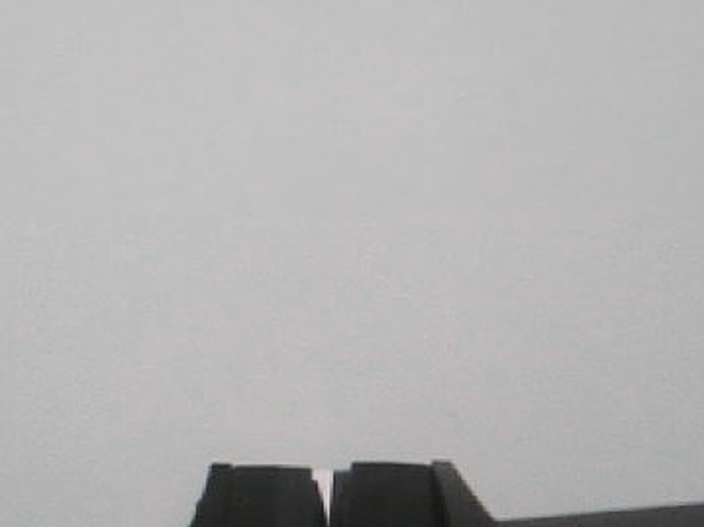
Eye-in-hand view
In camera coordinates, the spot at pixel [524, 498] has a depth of 97.2 centimetres.
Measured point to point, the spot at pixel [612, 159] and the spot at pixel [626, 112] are 4.6 centimetres apart.
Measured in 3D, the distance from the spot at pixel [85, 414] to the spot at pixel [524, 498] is 47.1 centimetres.
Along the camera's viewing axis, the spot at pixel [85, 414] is 104.0 centimetres out.
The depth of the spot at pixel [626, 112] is 93.0 centimetres.
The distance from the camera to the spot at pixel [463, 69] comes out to 95.0 centimetres.
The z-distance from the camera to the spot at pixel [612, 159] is 93.5 centimetres.
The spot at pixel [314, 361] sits 99.6 centimetres from the camera.
